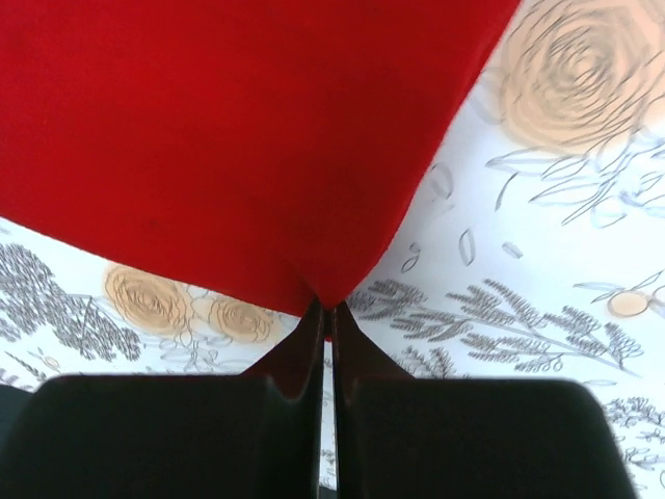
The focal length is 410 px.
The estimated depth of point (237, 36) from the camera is 10 centimetres.
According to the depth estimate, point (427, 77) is 10 centimetres from the camera.
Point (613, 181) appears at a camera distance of 11 centimetres.
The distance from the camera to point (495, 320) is 14 centimetres.
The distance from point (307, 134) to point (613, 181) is 8 centimetres.
